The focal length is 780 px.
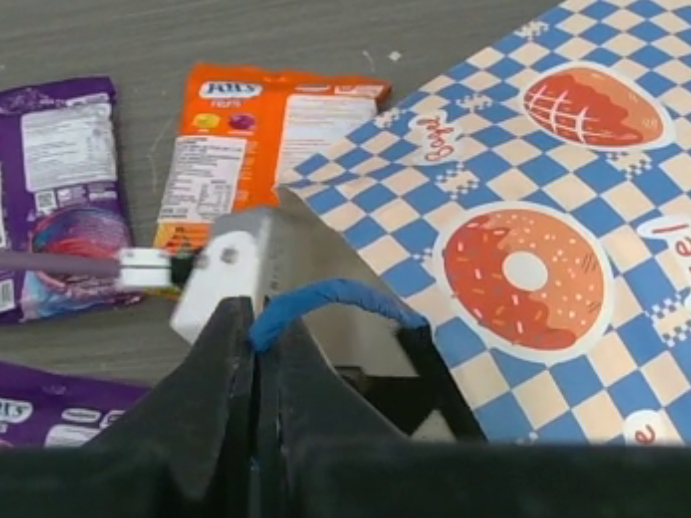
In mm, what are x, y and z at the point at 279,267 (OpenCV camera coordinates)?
(-23, 3, 276)

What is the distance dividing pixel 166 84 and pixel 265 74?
0.073m

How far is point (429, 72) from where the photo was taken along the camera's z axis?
51.6 centimetres

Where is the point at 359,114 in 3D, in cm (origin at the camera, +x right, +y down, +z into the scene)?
(0.8, -8.9, 48.2)

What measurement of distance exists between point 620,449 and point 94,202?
47.3 cm

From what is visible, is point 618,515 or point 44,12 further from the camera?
point 44,12

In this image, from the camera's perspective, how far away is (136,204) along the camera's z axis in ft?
1.637

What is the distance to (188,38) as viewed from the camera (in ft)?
1.777

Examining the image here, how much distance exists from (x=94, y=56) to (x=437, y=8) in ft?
0.799

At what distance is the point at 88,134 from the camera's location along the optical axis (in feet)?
1.612

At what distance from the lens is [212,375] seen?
0.102m

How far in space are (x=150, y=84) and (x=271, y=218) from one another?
0.296m

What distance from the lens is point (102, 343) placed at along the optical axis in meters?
0.467

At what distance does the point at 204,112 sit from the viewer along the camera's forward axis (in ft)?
1.631

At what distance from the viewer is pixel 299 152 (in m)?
0.476

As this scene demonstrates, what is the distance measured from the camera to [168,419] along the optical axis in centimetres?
8.7

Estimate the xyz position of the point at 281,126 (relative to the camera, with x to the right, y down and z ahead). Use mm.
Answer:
(-40, -83, 484)

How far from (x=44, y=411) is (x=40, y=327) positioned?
6.1cm

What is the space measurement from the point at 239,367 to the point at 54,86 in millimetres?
453
